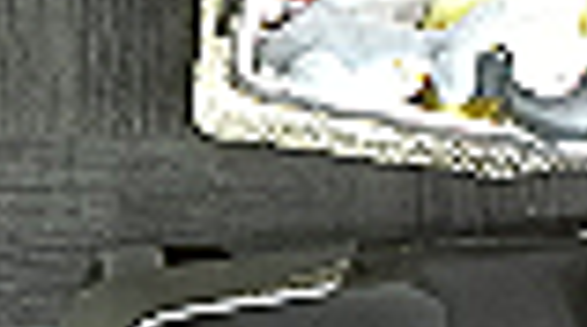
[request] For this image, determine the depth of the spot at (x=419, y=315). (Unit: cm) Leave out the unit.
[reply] 43.8
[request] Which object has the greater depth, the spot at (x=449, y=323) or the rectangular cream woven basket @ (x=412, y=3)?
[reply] rectangular cream woven basket @ (x=412, y=3)
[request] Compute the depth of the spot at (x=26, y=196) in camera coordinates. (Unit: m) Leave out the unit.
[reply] 0.623
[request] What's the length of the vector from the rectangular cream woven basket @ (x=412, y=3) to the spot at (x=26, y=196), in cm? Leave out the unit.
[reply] 39.9
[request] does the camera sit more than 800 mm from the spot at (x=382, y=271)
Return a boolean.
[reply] False
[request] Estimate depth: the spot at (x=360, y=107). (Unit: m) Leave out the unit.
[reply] 0.542
